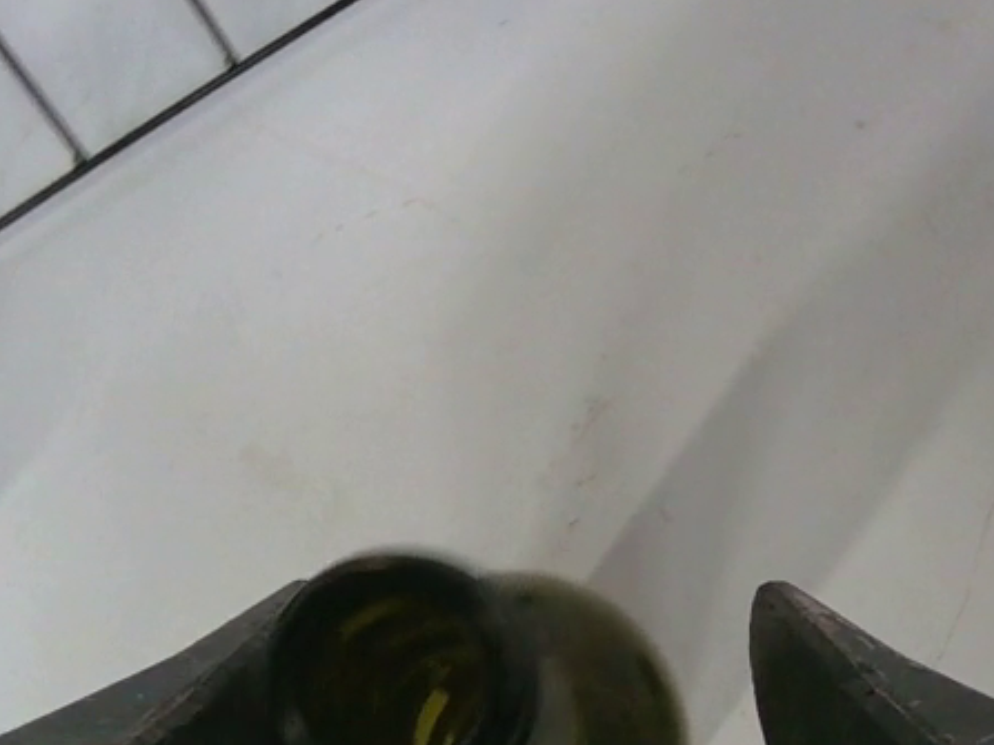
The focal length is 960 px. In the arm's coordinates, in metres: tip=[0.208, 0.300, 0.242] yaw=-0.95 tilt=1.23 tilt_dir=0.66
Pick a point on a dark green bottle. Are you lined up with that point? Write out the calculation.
Dark green bottle: pixel (436, 712)
Going straight down, the gripper lands at: (606, 742)
Error right in the image ≈ -0.005 m
Error up in the image ≈ -0.021 m, ignoring height (the point only appears above the landing spot because of the viewpoint)
Image right, in the arm's axes = (cos(yaw), sin(yaw)) = (cos(-0.95), sin(-0.95)) = (0.582, -0.813)
Image up, in the arm's axes = (-sin(yaw), cos(yaw)) = (0.813, 0.582)
Move = error right × image right + error up × image up = -0.005 × (0.582, -0.813) + (-0.021) × (0.813, 0.582) = (-0.020, -0.008) m
Goal = tip + move = (0.208, 0.300) + (-0.020, -0.008) = (0.188, 0.292) m
Length of the move = √((-0.020)² + (-0.008)²) = 0.022 m
Lined up (within 0.02 m)? 0.022 ≥ 0.02, so no
